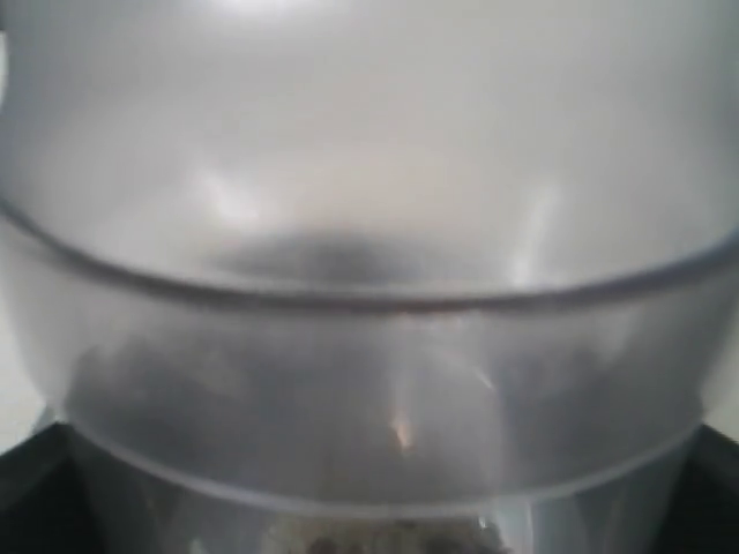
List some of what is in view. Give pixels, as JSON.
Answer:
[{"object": "bottle", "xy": [370, 266]}]

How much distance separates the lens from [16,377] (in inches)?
10.51

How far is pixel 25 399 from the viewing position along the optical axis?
0.261 meters
